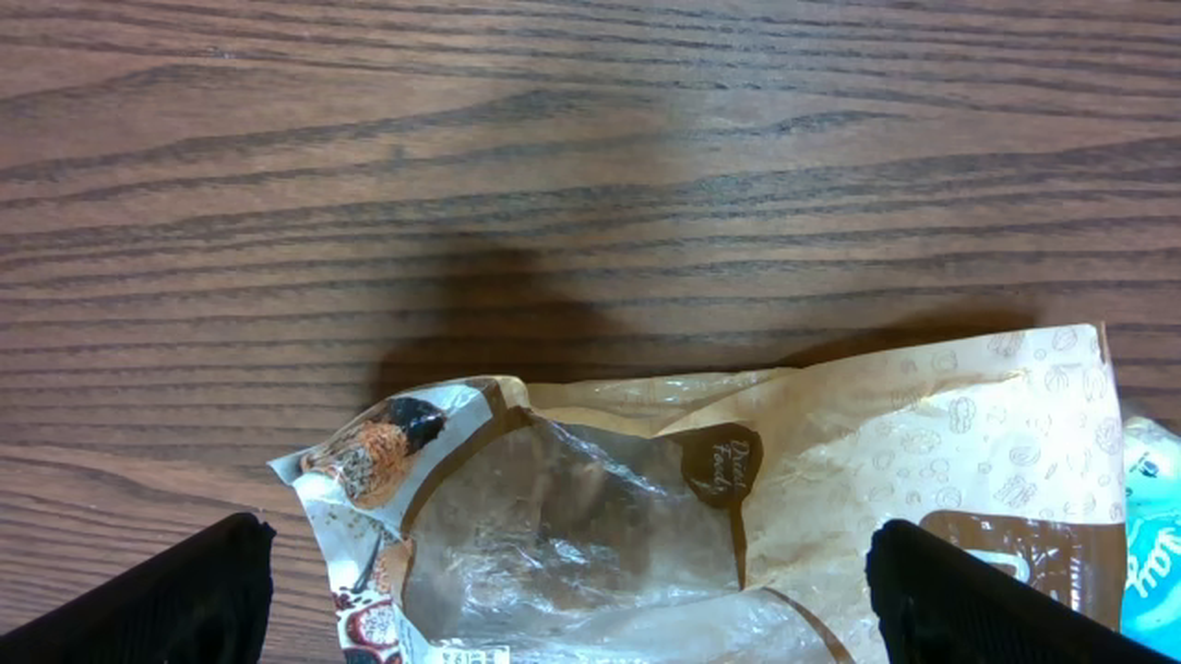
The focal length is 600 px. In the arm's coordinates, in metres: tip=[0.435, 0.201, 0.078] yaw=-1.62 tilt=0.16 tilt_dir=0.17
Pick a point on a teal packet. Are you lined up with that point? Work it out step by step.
Teal packet: at (1150, 616)
Where the gripper would land: (593, 408)
Error right in the image ≈ 0.143 m
Error up in the image ≈ -0.052 m
Image right, in the arm's axes = (cos(yaw), sin(yaw)) = (cos(-1.62), sin(-1.62)) = (-0.049, -0.999)
Image up, in the arm's axes = (-sin(yaw), cos(yaw)) = (0.999, -0.049)
Move = error right × image right + error up × image up = 0.143 × (-0.049, -0.999) + (-0.052) × (0.999, -0.049) = (-0.059, -0.140) m
Goal = tip + move = (0.435, 0.201) + (-0.059, -0.140) = (0.376, 0.061) m
Distance to move = √((-0.059)² + (-0.140)²) = 0.152 m
Lined up (within 0.02 m)? 0.152 ≥ 0.02, so no
